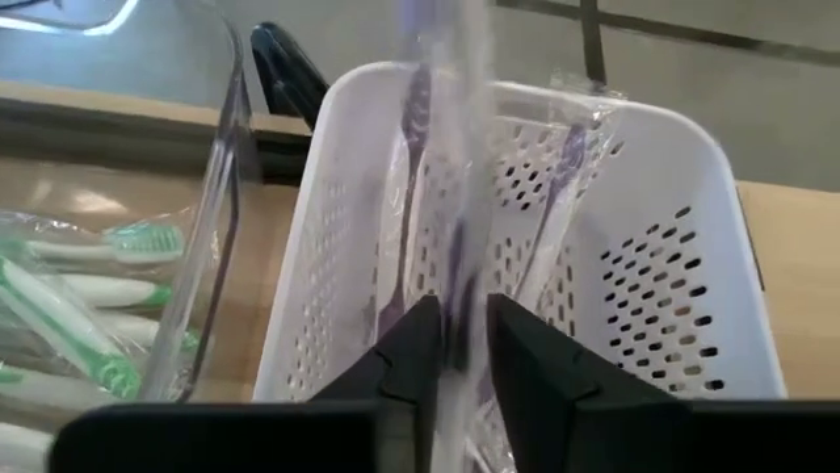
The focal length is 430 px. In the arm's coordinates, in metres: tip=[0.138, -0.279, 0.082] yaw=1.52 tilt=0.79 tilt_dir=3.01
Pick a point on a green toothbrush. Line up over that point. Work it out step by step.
Green toothbrush: pixel (57, 319)
Spot straight below the gripper: (469, 308)
Offset right in the image ≈ -0.145 m
Offset up in the image ≈ 0.008 m, ignoring height (the point only appears below the landing spot because of the viewpoint)
Image right, in the arm's axes = (cos(yaw), sin(yaw)) = (cos(1.52), sin(1.52)) = (0.051, 0.999)
Image up, in the arm's axes = (-sin(yaw), cos(yaw)) = (-0.999, 0.051)
Move = offset right × image right + offset up × image up = -0.145 × (0.051, 0.999) + 0.008 × (-0.999, 0.051) = (-0.015, -0.144) m
New position = tip + move = (0.138, -0.279) + (-0.015, -0.144) = (0.123, -0.423) m
Distance to move = √((-0.015)² + (-0.144)²) = 0.145 m
Lined up before the move (within 0.02 m)? 0.145 ≥ 0.02, so no
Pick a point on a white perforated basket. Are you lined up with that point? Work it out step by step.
White perforated basket: pixel (654, 296)
Spot straight below the gripper: (469, 308)
Offset right in the image ≈ 0.090 m
Offset up in the image ≈ 0.024 m
Image right, in the arm's axes = (cos(yaw), sin(yaw)) = (cos(1.52), sin(1.52)) = (0.051, 0.999)
Image up, in the arm's axes = (-sin(yaw), cos(yaw)) = (-0.999, 0.051)
Move = offset right × image right + offset up × image up = 0.090 × (0.051, 0.999) + 0.024 × (-0.999, 0.051) = (-0.019, 0.091) m
New position = tip + move = (0.138, -0.279) + (-0.019, 0.091) = (0.119, -0.188) m
Distance to move = √((-0.019)² + 0.091²) = 0.093 m
Lined up (within 0.02 m)? 0.093 ≥ 0.02, so no
